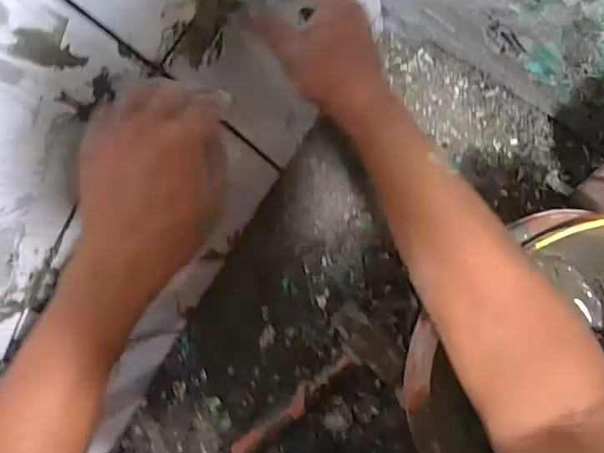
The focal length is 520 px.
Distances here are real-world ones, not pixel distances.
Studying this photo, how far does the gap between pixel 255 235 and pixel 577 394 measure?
1.657 feet

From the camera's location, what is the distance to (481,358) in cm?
27.9

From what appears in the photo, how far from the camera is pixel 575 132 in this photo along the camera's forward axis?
1.974ft

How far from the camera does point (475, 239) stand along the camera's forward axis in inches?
11.31

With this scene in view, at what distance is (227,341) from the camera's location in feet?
2.23

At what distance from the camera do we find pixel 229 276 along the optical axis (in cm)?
69.2

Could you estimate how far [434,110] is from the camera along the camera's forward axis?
26.10 inches

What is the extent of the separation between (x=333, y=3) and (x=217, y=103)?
10.8cm

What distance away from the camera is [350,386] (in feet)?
2.06

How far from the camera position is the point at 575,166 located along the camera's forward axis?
0.61m

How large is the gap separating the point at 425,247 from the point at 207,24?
22.2cm

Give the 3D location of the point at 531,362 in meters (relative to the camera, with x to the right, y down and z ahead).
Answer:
(0.127, 0.073, 0.258)

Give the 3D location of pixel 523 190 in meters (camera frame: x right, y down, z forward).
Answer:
(0.286, -0.051, 0.626)

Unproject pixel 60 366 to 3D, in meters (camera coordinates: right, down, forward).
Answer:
(-0.129, 0.072, 0.244)

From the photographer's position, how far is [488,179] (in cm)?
63.8
